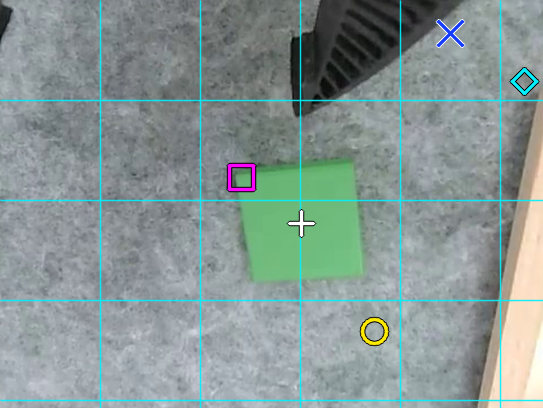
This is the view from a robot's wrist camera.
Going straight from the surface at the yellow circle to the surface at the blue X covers ten centimetres.
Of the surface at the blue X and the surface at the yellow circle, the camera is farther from the surface at the yellow circle.
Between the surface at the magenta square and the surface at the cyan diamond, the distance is eight centimetres.
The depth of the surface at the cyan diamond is fourteen centimetres.
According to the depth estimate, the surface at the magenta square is fifteen centimetres from the camera.
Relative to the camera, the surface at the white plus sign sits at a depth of sixteen centimetres.
